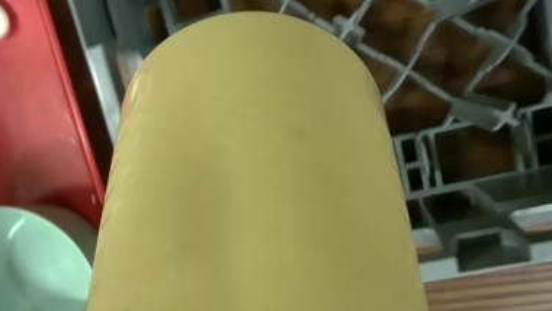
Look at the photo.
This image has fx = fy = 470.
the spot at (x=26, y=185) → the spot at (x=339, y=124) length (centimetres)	31.1
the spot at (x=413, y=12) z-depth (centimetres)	27.3
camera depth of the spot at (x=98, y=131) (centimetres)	31.7
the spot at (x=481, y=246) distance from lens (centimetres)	21.3
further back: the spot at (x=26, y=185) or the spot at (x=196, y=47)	spot at (x=26, y=185)
